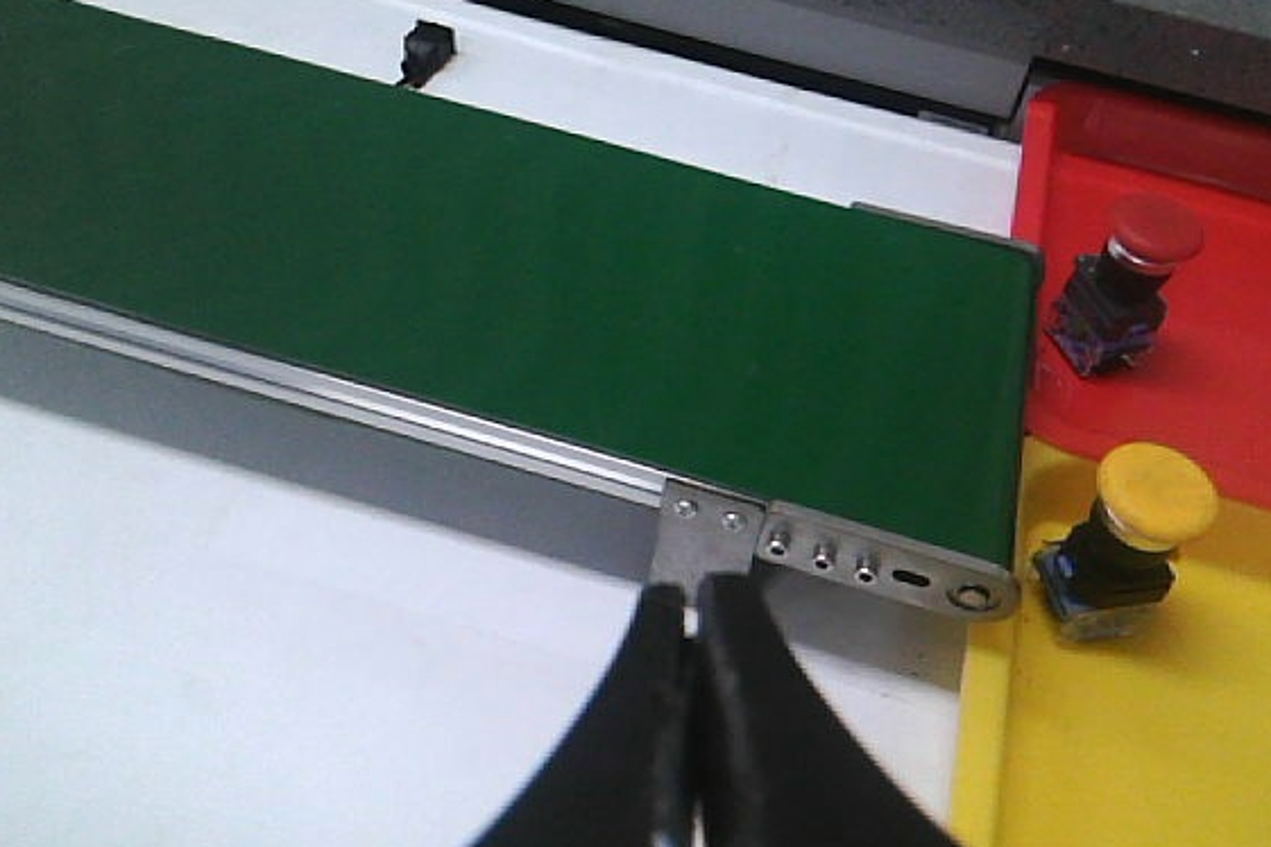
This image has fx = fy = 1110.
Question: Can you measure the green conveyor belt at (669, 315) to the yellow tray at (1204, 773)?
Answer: 235 millimetres

